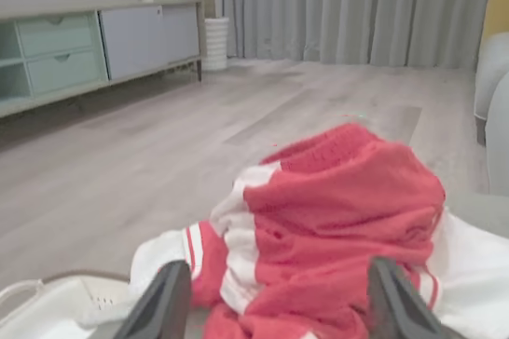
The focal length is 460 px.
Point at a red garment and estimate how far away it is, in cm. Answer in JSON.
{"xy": [340, 200], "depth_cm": 30.5}
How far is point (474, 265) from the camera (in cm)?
34.5
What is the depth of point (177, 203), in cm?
140.1
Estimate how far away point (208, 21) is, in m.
3.24
